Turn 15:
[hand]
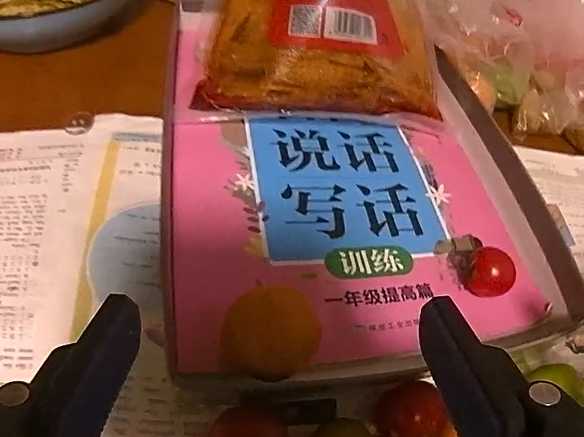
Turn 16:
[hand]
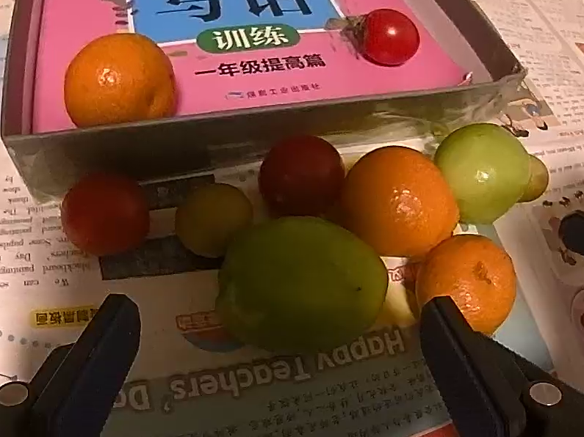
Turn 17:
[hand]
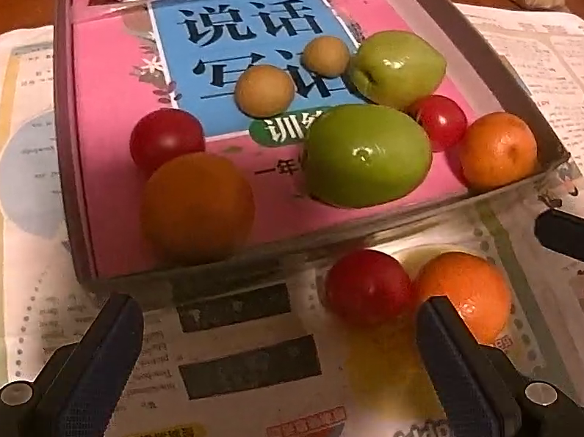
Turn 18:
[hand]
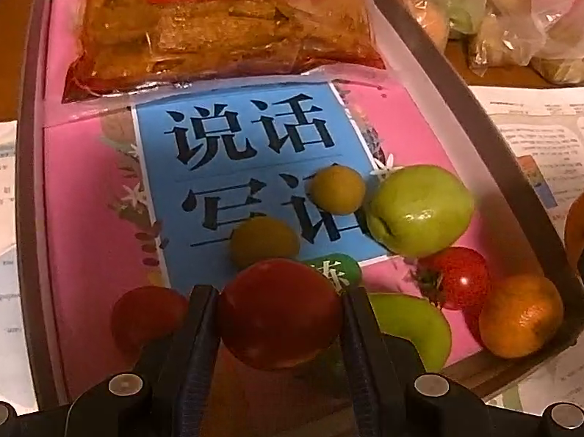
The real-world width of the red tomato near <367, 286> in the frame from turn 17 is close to 1.3 inches.
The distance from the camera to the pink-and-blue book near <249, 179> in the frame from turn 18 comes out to 8.3 inches.
